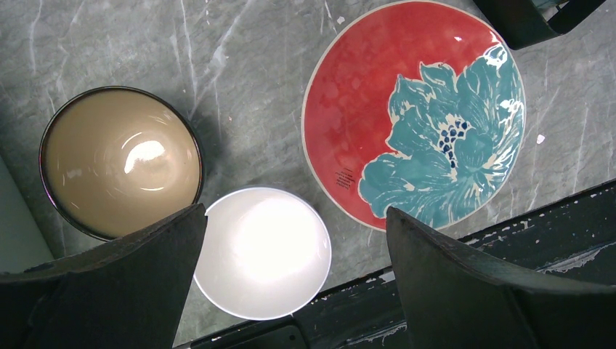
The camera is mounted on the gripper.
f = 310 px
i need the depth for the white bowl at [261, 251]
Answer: 314 mm
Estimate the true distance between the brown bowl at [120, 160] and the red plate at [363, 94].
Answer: 234 mm
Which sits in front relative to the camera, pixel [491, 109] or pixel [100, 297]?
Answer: Pixel [100, 297]
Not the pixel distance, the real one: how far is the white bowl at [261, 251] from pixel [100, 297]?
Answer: 244 mm
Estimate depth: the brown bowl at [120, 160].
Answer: 286 mm
